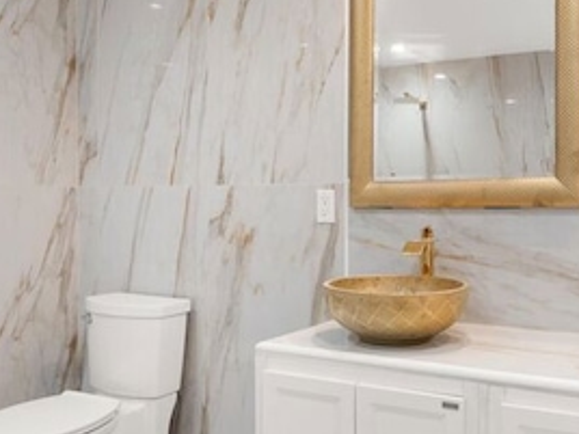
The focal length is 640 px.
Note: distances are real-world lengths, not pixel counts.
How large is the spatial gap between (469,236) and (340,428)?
2.34 feet

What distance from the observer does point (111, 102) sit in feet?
9.29

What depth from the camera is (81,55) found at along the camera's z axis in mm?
2917

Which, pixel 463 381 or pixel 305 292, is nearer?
pixel 463 381

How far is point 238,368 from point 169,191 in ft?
2.46

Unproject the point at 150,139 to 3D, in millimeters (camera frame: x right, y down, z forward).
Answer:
(-537, -316, 2706)

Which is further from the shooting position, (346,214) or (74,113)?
(74,113)

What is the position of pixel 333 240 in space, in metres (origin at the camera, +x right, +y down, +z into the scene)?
(0.17, 0.08, 2.23)

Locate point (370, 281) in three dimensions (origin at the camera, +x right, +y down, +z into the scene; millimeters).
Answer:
(268, 206, 2029)

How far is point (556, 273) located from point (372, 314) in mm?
586

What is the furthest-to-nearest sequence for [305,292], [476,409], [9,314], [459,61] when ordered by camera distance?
1. [9,314]
2. [305,292]
3. [459,61]
4. [476,409]

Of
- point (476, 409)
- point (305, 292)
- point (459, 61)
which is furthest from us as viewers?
point (305, 292)

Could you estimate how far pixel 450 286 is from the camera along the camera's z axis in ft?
6.16

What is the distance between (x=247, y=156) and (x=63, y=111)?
0.93 m

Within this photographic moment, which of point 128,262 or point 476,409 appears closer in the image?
point 476,409

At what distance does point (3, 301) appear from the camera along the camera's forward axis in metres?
2.68

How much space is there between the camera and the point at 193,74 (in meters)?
2.57

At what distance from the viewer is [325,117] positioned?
224 cm

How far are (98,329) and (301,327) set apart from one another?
80 cm

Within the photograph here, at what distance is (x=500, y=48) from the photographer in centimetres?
186

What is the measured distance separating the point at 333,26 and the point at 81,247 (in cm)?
149

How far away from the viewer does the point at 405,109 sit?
2.05 m

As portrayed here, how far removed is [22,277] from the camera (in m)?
2.74
